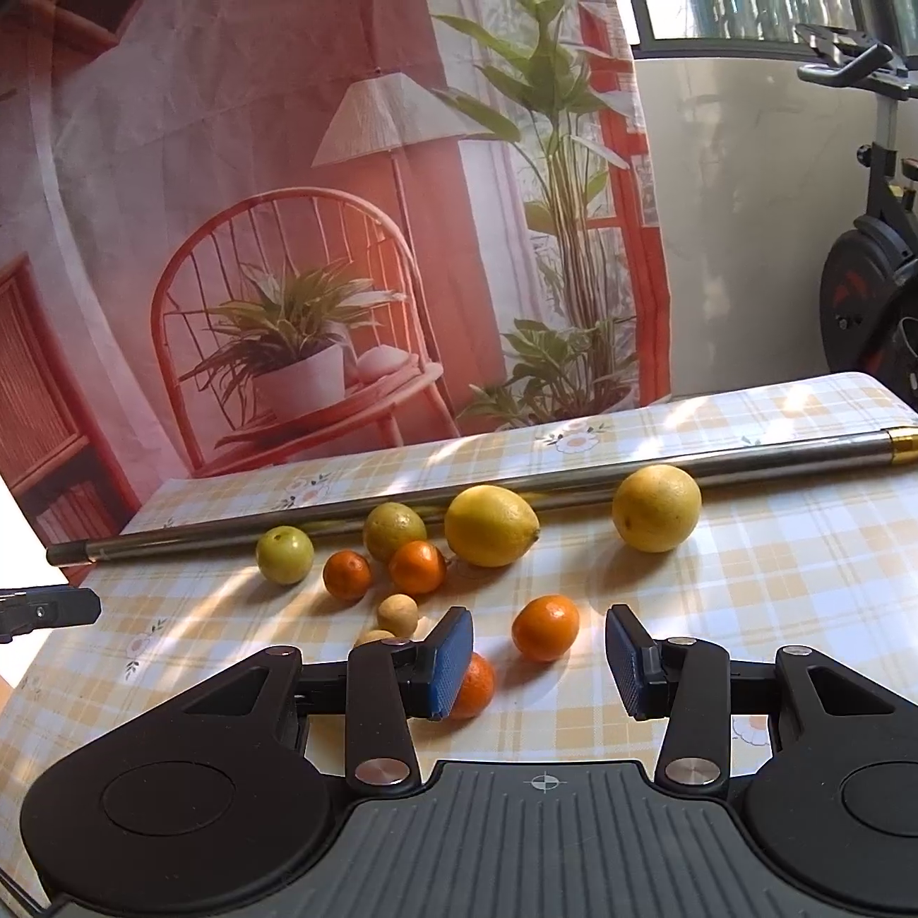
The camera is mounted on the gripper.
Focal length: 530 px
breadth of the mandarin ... 39 mm
